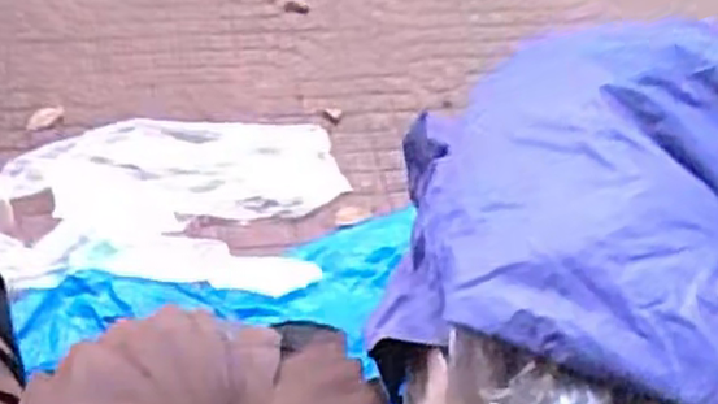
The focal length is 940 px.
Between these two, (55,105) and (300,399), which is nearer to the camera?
(300,399)

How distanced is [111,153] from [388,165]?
0.367m

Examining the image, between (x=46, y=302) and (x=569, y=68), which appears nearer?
(x=569, y=68)

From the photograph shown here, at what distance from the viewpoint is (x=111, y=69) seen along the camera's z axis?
52.41 inches

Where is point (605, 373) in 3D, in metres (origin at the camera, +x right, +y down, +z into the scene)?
(0.162, 0.112, 0.621)

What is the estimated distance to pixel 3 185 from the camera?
44.20 inches

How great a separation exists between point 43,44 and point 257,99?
34.6 centimetres

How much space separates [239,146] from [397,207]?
0.215 metres

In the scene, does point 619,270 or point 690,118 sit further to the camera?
point 690,118

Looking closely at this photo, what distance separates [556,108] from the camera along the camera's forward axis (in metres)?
0.757

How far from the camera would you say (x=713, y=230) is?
2.208 feet

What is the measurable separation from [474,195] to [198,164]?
0.528 meters

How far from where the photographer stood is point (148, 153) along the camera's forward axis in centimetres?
116.0

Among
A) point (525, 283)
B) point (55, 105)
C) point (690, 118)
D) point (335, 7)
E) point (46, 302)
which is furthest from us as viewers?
point (335, 7)

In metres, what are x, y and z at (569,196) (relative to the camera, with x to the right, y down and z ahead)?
(0.149, -0.004, 0.670)

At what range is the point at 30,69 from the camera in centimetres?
136.7

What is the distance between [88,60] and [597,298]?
3.220ft

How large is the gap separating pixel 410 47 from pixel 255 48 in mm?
258

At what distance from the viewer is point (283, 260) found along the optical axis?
1.085 metres

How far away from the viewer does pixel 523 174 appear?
0.712 metres

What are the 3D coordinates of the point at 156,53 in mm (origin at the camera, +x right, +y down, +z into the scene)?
(-307, -224, 1412)

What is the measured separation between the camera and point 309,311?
1.050 meters

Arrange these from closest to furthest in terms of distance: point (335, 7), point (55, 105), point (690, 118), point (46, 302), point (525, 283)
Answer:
point (525, 283)
point (690, 118)
point (46, 302)
point (55, 105)
point (335, 7)
